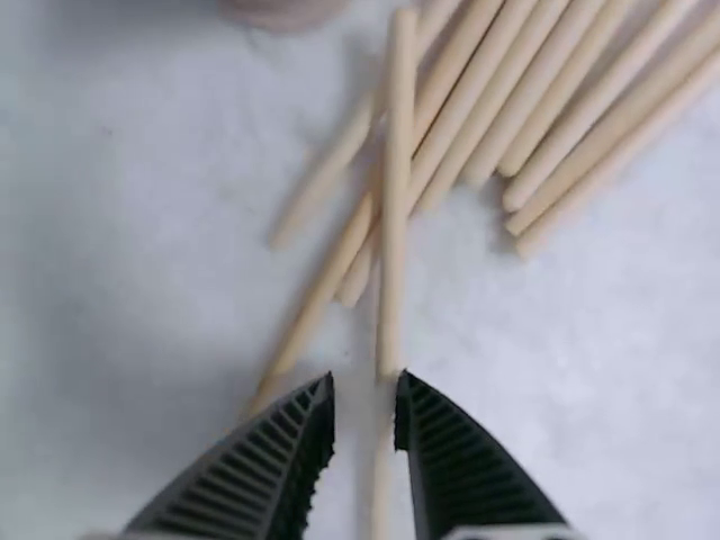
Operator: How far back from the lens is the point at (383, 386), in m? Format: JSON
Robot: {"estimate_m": 0.130}
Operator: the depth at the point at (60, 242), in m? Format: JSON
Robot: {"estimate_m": 0.120}
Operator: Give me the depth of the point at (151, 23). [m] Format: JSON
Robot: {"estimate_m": 0.103}
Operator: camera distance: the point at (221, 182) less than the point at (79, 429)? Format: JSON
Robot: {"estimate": true}
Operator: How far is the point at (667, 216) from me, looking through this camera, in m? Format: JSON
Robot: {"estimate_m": 0.114}
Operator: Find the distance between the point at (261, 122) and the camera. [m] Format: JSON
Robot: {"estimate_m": 0.109}
